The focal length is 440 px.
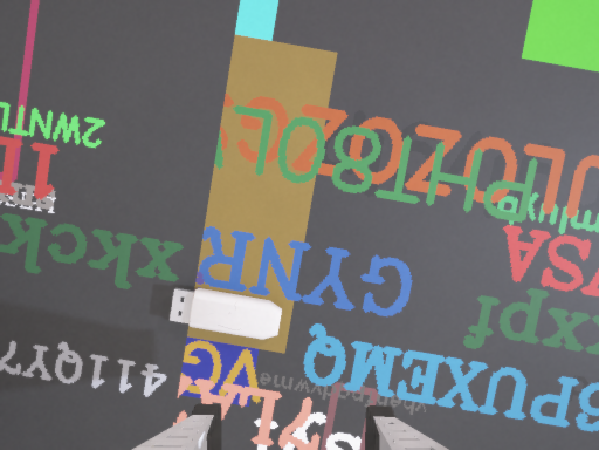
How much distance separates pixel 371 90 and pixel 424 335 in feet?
0.37

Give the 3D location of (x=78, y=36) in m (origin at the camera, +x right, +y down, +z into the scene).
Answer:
(-0.095, -0.081, 0.188)

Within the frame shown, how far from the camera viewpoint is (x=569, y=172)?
0.19m

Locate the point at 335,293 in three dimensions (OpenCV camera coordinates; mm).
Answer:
(16, 31, 196)

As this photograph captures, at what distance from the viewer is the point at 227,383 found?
19.9 centimetres

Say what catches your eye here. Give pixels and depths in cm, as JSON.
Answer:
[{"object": "plug", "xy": [226, 313], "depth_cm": 18.7}]

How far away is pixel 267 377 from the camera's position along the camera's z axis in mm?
199

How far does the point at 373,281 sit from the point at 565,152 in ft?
0.33

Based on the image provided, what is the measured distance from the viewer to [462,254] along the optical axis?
19.5 centimetres

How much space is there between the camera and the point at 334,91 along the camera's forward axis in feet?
0.62

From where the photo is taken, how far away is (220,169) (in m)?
0.19

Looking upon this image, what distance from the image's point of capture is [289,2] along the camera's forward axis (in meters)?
0.19

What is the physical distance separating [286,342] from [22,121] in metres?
0.15

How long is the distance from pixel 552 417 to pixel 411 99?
15.8 cm

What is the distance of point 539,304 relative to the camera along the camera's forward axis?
19.6 cm
